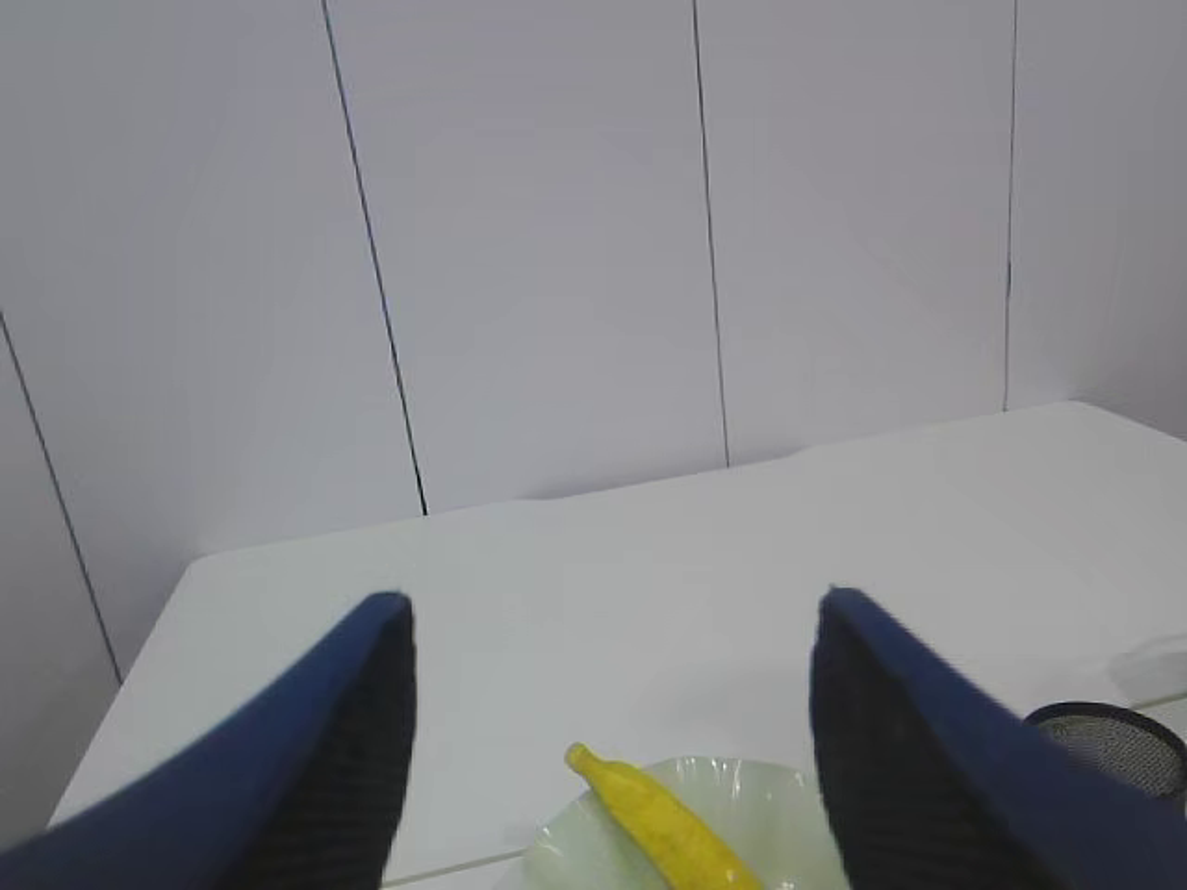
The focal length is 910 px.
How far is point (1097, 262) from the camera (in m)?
1.19
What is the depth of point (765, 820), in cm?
55.6
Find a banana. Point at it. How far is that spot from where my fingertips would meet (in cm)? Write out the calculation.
Where the fingertips would meet: pixel (612, 654), depth ≈ 12.0 cm
Banana: pixel (668, 827), depth ≈ 53.6 cm
Ahead = object depth - fingertip depth = 53.6 - 12.0 = 41.6 cm
Right of the fingertips ≈ 4.0 cm
Down from the fingertips ≈ 21.0 cm
Total distance = √(ahead² + right² + down²) = √(41.6² + 4.0² + 21.0²) = 46.8 cm
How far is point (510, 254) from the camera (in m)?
1.05
